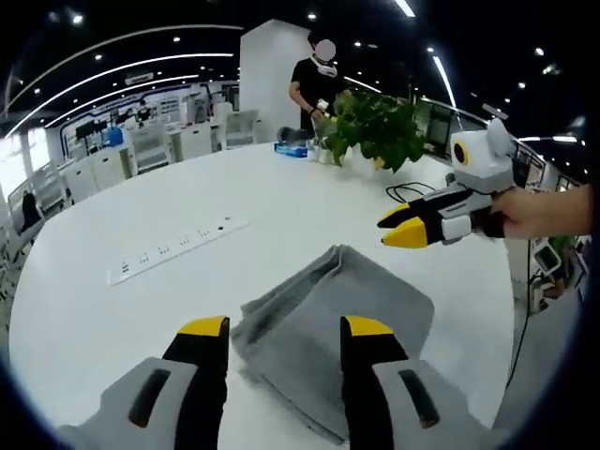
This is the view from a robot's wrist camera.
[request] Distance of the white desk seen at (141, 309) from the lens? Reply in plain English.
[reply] Close to 0.199 metres.
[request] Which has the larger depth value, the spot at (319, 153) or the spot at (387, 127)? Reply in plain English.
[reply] It would be the spot at (319, 153).
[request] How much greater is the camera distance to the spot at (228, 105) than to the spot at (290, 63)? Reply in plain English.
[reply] Close to 0.411 metres.
